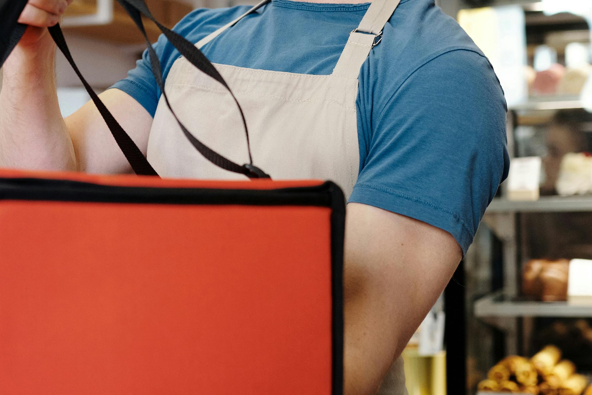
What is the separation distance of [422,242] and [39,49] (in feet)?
1.16

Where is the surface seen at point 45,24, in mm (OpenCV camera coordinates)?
(-192, -133, 795)

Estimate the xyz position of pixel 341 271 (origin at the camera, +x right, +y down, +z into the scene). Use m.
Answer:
(0.03, 0.04, 0.65)

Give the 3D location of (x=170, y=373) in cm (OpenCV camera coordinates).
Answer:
(-7, 10, 57)

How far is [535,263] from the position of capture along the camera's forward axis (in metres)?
2.96

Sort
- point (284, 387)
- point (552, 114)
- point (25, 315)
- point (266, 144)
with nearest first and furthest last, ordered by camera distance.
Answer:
1. point (25, 315)
2. point (284, 387)
3. point (266, 144)
4. point (552, 114)

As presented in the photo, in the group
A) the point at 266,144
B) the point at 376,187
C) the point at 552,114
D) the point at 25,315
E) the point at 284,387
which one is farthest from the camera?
the point at 552,114

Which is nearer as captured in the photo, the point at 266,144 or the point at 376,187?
the point at 376,187

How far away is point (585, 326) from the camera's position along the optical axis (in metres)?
2.98

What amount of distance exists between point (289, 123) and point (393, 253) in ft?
0.75

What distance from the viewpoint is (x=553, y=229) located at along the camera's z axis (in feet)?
9.71

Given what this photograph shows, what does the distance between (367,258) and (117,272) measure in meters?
0.28

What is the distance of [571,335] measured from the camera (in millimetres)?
2976

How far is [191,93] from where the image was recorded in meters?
1.06

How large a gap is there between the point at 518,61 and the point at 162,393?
2.51m

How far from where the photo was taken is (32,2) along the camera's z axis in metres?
0.77

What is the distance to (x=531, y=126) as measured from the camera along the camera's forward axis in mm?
2937

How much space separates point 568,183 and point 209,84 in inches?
78.7

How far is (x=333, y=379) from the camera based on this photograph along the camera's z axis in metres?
0.64

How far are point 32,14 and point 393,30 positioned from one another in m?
0.36

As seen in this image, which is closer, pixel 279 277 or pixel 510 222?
pixel 279 277

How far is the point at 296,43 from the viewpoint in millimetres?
1072

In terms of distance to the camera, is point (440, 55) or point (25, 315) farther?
point (440, 55)
